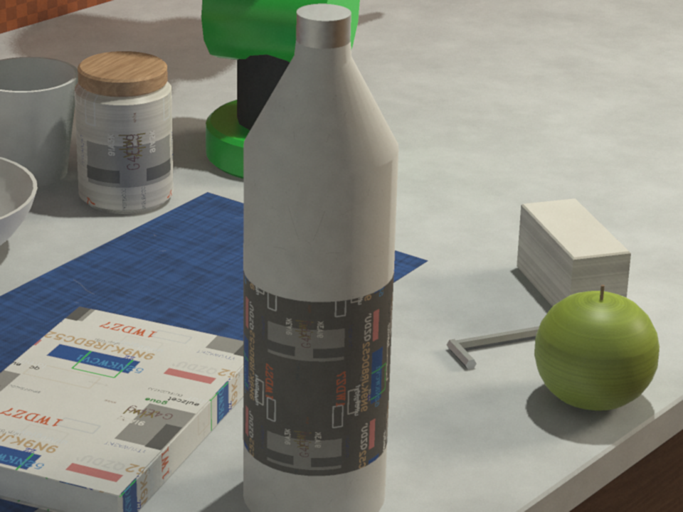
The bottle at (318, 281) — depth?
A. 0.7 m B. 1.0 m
B

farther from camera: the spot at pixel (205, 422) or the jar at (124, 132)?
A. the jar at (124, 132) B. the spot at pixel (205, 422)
A

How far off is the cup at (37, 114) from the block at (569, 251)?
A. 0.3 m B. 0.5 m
B

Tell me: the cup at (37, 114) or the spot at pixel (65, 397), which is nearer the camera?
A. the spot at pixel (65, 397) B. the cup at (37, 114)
A

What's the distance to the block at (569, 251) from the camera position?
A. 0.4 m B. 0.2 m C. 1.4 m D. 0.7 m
C

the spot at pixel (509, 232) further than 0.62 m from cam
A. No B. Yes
B

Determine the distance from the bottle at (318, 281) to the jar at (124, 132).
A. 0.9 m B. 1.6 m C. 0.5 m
C

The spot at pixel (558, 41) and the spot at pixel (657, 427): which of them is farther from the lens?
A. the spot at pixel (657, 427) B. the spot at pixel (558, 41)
B

